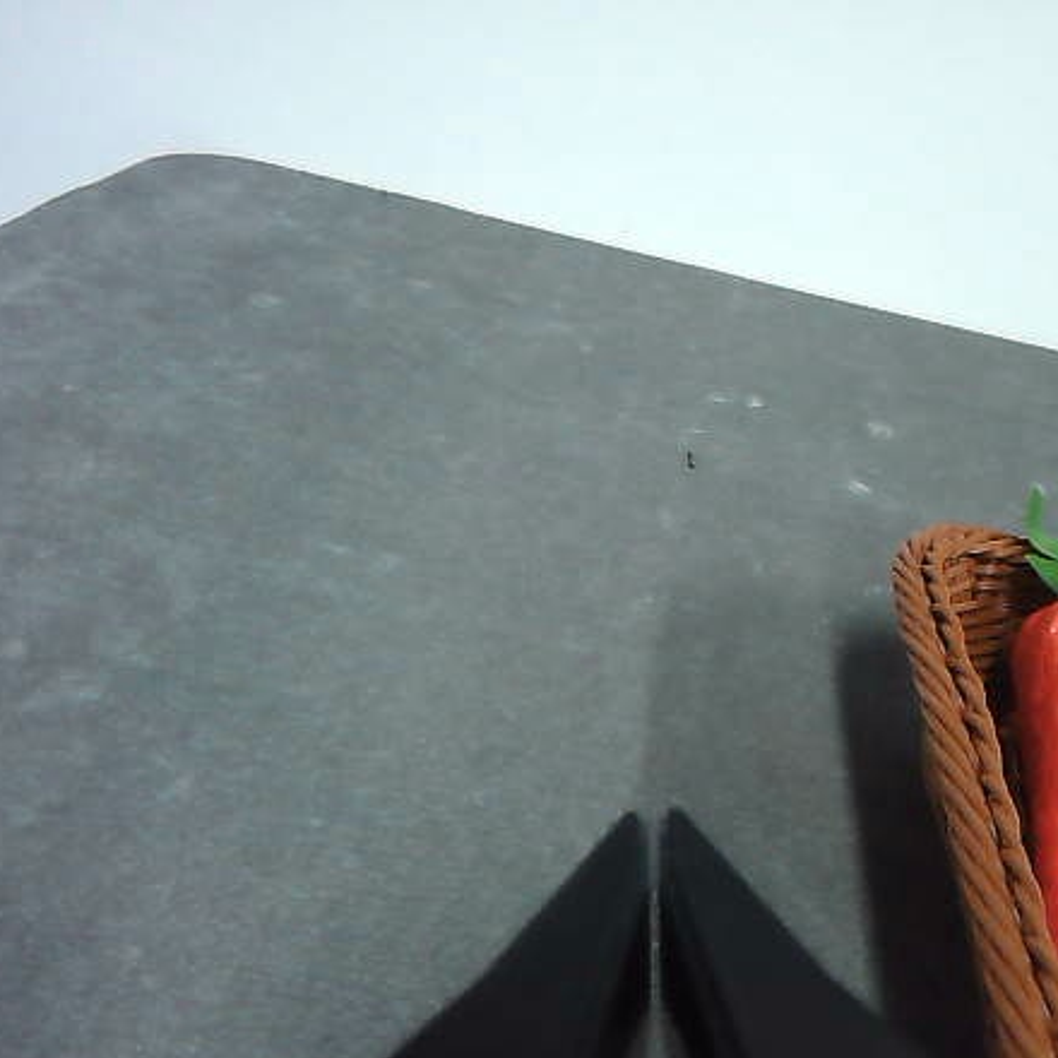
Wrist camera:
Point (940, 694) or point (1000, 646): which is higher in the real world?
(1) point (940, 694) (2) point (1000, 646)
1
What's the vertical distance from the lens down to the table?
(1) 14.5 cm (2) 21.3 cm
2
